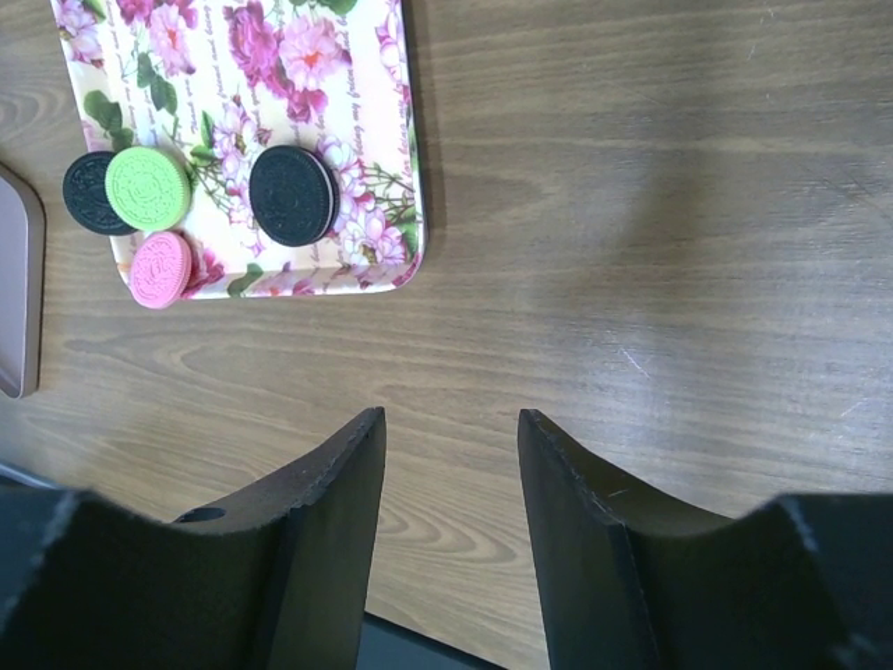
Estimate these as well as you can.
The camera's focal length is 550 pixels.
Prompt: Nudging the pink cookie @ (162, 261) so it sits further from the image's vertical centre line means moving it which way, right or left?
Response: Left

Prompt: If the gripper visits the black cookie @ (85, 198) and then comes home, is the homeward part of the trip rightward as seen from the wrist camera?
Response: Yes

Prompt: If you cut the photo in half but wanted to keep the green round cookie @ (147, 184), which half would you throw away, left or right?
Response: Right

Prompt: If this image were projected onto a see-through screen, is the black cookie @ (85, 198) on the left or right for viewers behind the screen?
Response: Right

